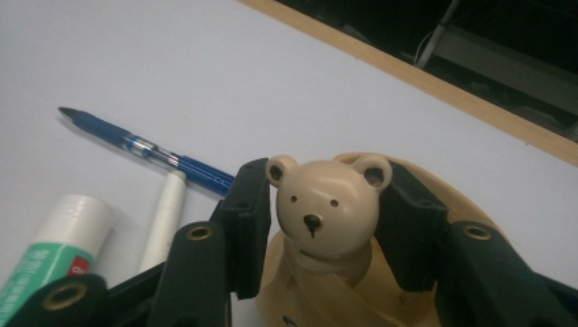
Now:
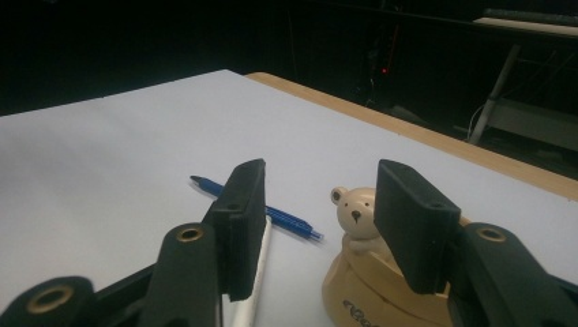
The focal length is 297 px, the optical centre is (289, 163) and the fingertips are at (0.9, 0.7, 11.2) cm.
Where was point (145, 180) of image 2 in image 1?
out of view
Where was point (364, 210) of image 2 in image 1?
[328, 215]
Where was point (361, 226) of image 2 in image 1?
[321, 242]
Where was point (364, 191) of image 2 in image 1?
[325, 169]
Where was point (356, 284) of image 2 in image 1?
[301, 303]
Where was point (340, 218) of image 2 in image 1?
[281, 218]
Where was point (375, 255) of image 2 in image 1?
[337, 278]
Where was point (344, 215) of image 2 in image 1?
[289, 219]
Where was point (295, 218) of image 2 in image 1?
[219, 174]
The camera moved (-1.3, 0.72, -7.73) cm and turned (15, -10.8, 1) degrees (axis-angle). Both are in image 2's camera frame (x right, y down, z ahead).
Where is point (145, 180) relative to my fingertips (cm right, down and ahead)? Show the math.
Same point in image 1: out of view, so can't triangulate
Estimated depth ≈ 30.7 cm
Right of the camera = (x - centre x) * depth / focal length = (145 - 289) * 30.7 / 297 = -14.9 cm
Down from the camera = (y - centre y) * depth / focal length = (180 - 163) * 30.7 / 297 = 1.8 cm
Offset = (right, down, depth) - fingertips = (-14.9, 1.8, 30.7) - (0.9, 0.7, 11.2) = (-15.8, 1.1, 19.5) cm
If I closed now, would that point be between the fingertips? no
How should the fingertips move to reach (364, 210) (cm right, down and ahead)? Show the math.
Same point in image 1: (328, 215)
Lens distortion: small
Without the rotation = (328, 215) rotated by (-15, 10.8, -1) degrees = (395, 305)
Parallax in y = 305 - 210 = 95 px
Pixels from centre = 305 - 163 = 142 px
Depth = (focal length * move down - pixels from centre * move ahead) / parallax = (297 * 0.72 - 142 * (-7.73)) / 95 = (213.84 - (-1097.66)) / 95 = 1311.5 / 95 = 13.8 cm
Right of the camera = (x - centre x) * depth / focal length = (364 - 289) * 13.8 / 297 = 3.5 cm
Down from the camera = (y - centre y) * depth / focal length = (210 - 163) * 13.8 / 297 = 2.2 cm
Offset = (right, down, depth) - fingertips = (3.5, 2.2, 13.8) - (0.9, 0.7, 11.2) = (2.6, 1.5, 2.6) cm
If I closed now, would that point be between the fingertips? no
